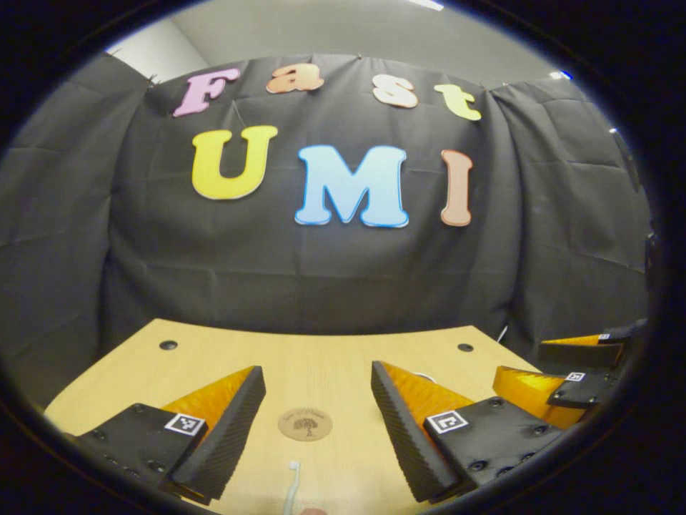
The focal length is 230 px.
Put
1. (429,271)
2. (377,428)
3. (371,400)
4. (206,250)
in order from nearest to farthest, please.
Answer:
(377,428)
(371,400)
(206,250)
(429,271)

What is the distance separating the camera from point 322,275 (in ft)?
2.59

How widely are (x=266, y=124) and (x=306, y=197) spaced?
39.4cm

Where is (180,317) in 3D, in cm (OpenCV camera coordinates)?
(-65.1, 27.5, 72.3)

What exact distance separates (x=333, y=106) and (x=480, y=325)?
1279 mm

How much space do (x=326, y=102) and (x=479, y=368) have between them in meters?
1.19

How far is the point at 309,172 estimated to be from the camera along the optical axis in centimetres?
75.2

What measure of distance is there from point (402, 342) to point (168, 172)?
1.15m

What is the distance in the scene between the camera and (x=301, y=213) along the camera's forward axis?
2.499 feet

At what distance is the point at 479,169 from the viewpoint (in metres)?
0.83

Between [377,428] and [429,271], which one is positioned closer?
[377,428]

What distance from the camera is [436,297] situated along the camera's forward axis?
0.86 metres

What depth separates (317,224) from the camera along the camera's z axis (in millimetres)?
774

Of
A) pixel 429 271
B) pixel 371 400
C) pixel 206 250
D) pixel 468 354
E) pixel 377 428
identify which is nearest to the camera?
pixel 377 428

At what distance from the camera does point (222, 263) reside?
735 millimetres

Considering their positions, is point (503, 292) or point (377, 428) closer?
point (377, 428)

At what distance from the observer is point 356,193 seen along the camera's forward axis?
0.78 metres

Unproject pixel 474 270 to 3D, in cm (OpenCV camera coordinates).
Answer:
(56.9, 6.0, 87.0)

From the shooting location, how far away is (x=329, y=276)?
79.4 cm

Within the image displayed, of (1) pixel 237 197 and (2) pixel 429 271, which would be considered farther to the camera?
(2) pixel 429 271

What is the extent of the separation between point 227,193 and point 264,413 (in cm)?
77.5

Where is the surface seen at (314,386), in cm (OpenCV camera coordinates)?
(-5.6, 33.5, 44.4)

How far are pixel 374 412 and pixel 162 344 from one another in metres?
0.63
